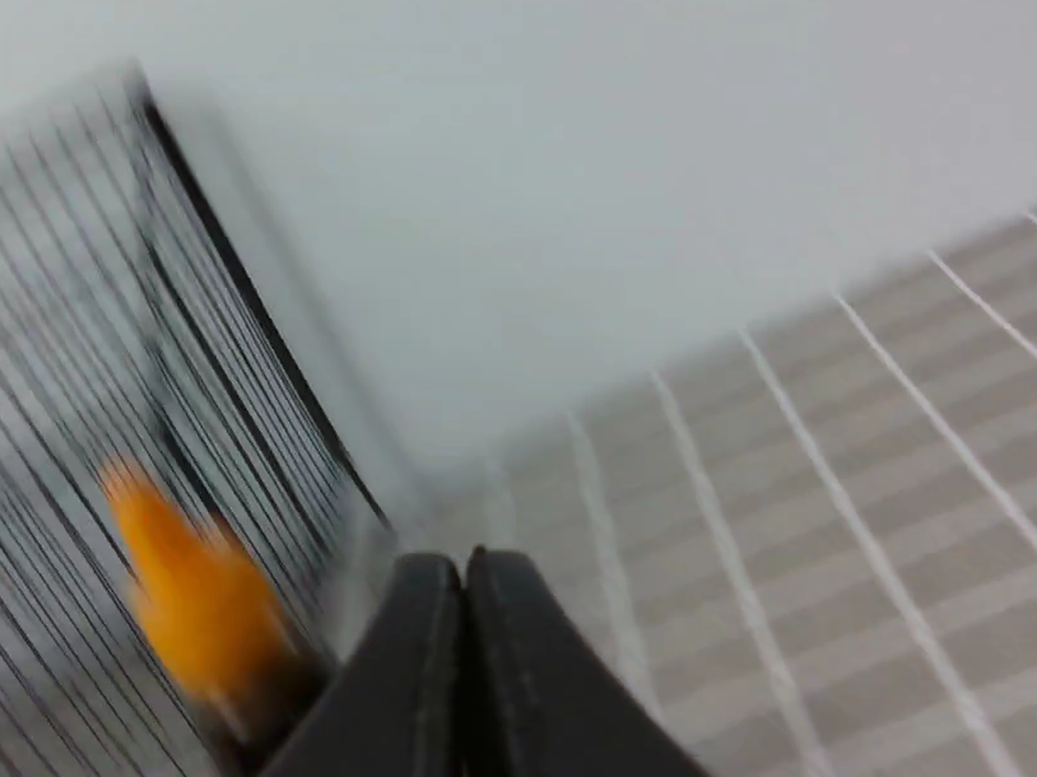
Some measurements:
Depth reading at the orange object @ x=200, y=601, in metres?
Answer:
0.290 meters
